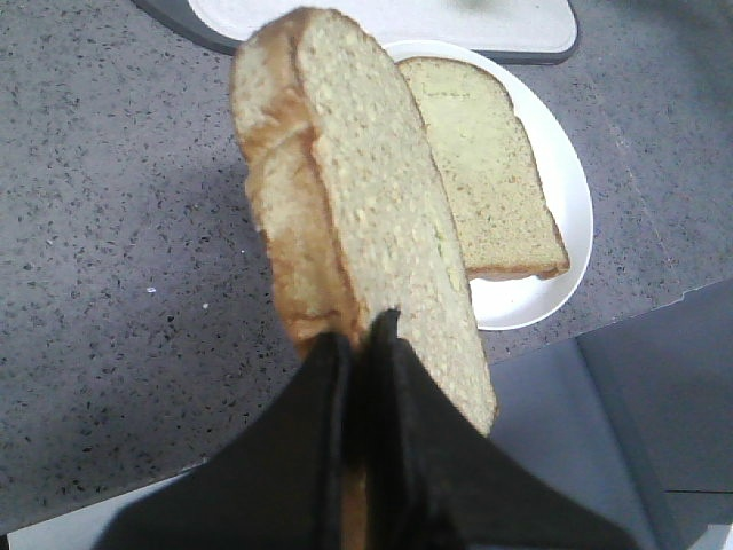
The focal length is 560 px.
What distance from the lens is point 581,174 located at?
0.365 meters

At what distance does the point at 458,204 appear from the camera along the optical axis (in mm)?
302

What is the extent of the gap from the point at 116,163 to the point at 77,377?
9.9cm

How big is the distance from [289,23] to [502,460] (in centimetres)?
9.8

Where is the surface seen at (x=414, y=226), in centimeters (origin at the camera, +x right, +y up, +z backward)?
(1.3, 0.6, -15.4)

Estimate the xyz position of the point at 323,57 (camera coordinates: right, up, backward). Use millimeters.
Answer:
(-10, 44, -130)

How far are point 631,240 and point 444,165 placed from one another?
172 millimetres

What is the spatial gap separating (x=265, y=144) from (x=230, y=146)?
18.3cm

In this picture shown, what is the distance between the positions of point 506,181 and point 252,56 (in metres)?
0.228

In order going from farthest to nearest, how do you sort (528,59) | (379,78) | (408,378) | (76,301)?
1. (528,59)
2. (76,301)
3. (379,78)
4. (408,378)

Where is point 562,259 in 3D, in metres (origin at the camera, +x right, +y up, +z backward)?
(0.114, -0.006, -0.329)

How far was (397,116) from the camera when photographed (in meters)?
0.162

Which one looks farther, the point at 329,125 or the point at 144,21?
the point at 144,21

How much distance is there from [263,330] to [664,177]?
34.0 cm

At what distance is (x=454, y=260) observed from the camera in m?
0.176

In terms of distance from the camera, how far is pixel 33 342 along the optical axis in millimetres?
227

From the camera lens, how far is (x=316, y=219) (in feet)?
0.382

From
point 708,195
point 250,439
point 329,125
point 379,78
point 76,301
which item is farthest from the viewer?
point 708,195

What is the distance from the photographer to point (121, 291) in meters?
0.247

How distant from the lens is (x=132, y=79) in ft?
0.932

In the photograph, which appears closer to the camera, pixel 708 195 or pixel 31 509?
pixel 31 509

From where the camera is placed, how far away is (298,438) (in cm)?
7.8
